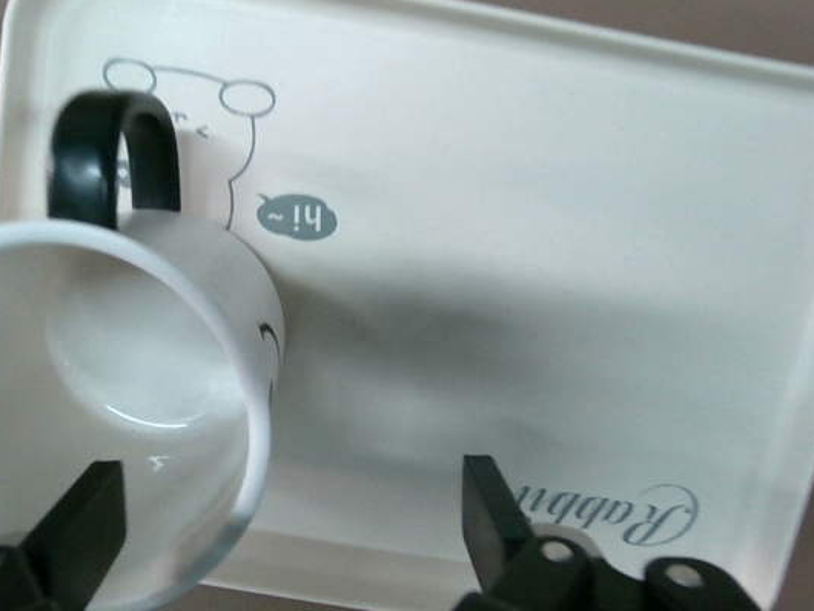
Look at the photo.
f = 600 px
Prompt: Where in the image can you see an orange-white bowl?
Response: This photo doesn't show any orange-white bowl.

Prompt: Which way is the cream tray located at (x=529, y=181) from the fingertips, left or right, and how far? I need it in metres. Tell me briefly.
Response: Roughly 0.080 m to the right.

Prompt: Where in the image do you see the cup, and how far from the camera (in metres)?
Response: (x=68, y=396), 0.200 m

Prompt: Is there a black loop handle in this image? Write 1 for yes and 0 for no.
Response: 1

